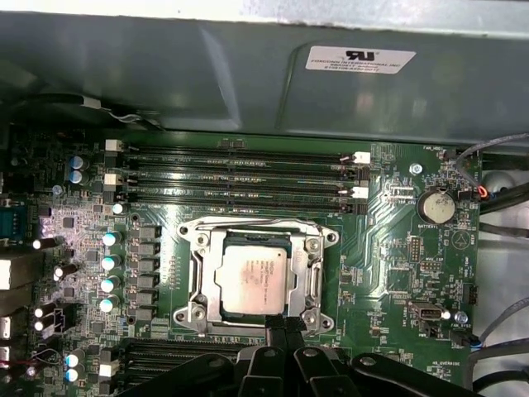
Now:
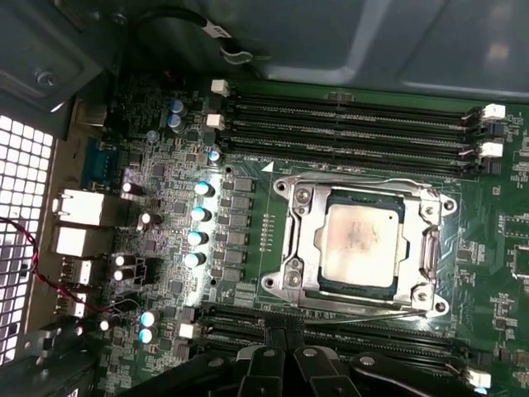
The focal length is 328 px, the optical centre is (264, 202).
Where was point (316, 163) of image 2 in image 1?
[214, 206]
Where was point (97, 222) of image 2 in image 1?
[7, 287]
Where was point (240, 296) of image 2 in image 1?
[156, 330]
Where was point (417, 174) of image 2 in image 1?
[304, 211]
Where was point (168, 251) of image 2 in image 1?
[86, 295]
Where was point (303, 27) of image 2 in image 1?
[176, 101]
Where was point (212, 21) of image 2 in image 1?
[90, 96]
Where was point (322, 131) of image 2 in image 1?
[217, 177]
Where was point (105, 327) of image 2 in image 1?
[32, 373]
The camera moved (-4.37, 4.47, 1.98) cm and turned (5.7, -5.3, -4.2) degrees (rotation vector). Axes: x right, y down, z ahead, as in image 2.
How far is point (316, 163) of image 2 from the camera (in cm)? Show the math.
Match in image 1: (214, 206)
Lens distortion: small
Corrected for the turn = (214, 206) rotated by (-5.7, 5.3, 4.2) degrees = (243, 236)
Disparity in x = 243 - 316 = -73 px
Pixels from centre = 243 - 264 = -21 px
Depth = (focal length * move right - pixels from centre * move ahead) / disparity = (328 * (-4.37) - (-21) * 1.98) / (-73) = (-1433.36 - (-41.58)) / (-73) = -1391.78 / (-73) = 19.1 cm
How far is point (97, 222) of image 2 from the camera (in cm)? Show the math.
Match in image 1: (7, 287)
Lens distortion: small
Corrected for the turn = (7, 287) rotated by (-5.7, 5.3, 4.2) degrees = (40, 298)
Disparity in y = 298 - 222 = 76 px
Pixels from centre = 298 - 202 = 96 px
Depth = (focal length * move down - pixels from centre * move ahead) / disparity = (328 * 4.47 - 96 * 1.98) / 76 = (1466.16 - 190.08) / 76 = 1276.08 / 76 = 16.8 cm
